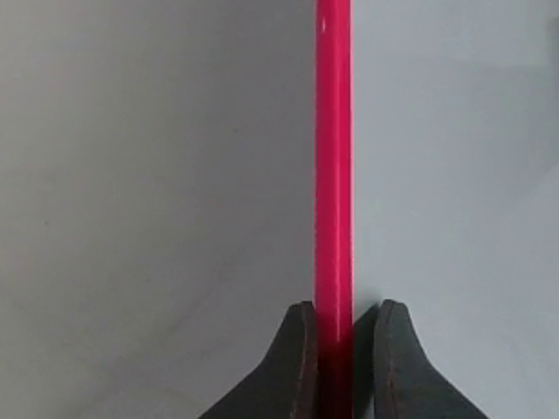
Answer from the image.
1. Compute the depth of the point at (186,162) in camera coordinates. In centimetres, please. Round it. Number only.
35
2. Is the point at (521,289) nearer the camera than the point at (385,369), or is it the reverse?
point at (385,369)
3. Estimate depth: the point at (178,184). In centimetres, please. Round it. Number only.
34
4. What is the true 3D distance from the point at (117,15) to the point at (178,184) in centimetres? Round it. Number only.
9
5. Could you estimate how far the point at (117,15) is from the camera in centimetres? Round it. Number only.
35
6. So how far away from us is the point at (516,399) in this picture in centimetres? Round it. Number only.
20
